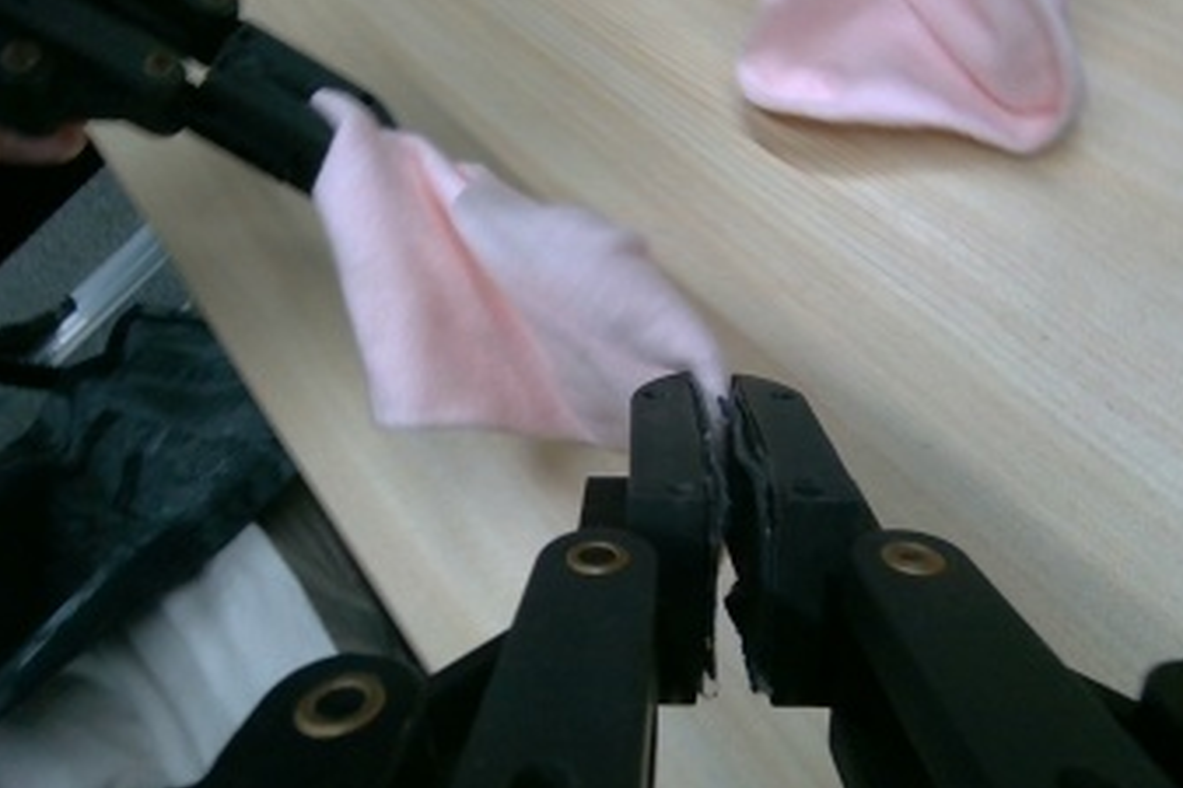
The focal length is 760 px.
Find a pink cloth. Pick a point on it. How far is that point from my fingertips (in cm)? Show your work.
Where the fingertips would meet: pixel (706, 436), depth ≈ 11.2 cm
Pink cloth: pixel (890, 50), depth ≈ 18.6 cm
Ahead = object depth - fingertip depth = 18.6 - 11.2 = 7.4 cm
Right of the fingertips ≈ 5.1 cm
Down from the fingertips ≈ -9.0 cm
Distance = √(ahead² + right² + down²) = √(7.4² + 5.1² + (-9.0)²) = 12.7 cm
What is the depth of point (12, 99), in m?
0.143
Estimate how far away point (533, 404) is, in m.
0.152
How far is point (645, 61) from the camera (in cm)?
21.9
